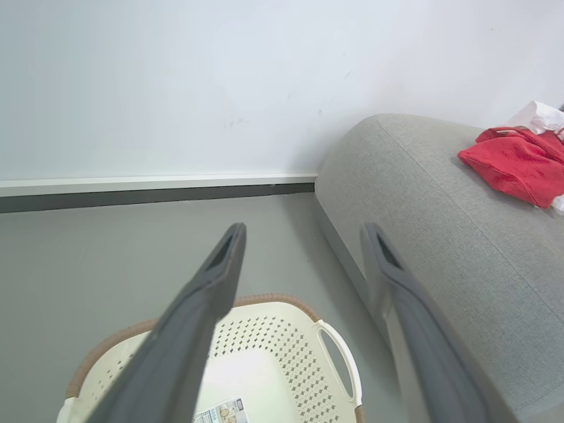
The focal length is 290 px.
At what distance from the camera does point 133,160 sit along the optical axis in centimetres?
56.2

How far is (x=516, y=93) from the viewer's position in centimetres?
92.8

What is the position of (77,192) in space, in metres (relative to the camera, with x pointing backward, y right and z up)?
(-0.547, -0.381, 0.034)

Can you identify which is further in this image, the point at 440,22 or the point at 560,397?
the point at 440,22

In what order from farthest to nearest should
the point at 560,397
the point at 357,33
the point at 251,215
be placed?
the point at 251,215, the point at 357,33, the point at 560,397

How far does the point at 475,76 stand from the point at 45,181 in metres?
1.05

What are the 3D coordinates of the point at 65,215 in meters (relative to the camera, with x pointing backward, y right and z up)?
(-0.549, -0.406, -0.008)

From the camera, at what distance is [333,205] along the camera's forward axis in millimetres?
614

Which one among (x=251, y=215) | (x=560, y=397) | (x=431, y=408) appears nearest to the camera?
(x=431, y=408)

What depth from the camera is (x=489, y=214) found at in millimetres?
414

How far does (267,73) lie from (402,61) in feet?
1.09

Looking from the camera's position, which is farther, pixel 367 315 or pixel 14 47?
pixel 367 315

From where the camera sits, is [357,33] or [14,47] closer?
[14,47]

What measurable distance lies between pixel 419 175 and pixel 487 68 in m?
0.57

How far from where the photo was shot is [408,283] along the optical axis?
0.08m

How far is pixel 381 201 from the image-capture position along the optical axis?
1.675ft

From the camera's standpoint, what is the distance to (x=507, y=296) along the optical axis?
1.171 feet

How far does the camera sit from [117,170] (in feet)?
1.84

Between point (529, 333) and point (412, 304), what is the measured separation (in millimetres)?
406

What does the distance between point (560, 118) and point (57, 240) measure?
87.7cm

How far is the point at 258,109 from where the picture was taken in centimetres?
59.1

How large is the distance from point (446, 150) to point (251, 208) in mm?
450

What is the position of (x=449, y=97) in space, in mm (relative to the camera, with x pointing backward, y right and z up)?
(-796, 479, 330)
